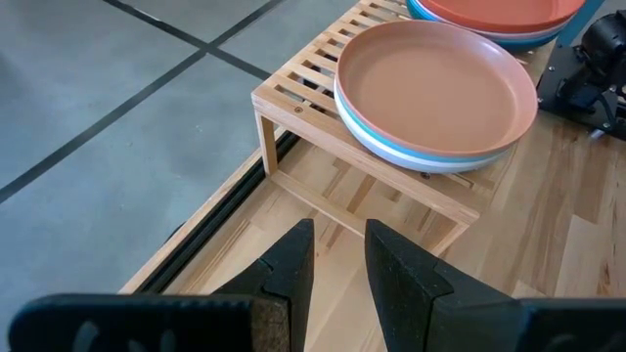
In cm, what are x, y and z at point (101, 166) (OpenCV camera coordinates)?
(-102.9, -5.9, 151.0)

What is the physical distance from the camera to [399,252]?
79 mm

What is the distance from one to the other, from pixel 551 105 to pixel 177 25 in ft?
7.631

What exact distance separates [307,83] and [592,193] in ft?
1.547

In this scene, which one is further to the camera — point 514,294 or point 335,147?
point 514,294

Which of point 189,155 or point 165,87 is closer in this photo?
point 189,155

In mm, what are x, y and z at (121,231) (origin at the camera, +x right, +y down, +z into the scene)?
(-816, 221, 1327)

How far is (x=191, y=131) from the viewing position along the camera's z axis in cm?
164.9

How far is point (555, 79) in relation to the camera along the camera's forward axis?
582 mm

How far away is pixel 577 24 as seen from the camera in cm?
61.8

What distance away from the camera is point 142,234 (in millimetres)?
1323

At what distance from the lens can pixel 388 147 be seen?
26.5 cm

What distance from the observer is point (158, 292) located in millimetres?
382

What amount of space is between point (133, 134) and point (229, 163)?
0.557m

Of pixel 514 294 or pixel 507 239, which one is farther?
pixel 507 239

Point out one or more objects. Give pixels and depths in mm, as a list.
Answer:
- pink plate [436,93]: 316 mm
- slatted shelf [304,83]: 362 mm
- blue plate [392,147]: 262 mm

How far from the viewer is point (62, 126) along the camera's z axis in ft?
5.402

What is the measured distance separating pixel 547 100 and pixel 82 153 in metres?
1.860
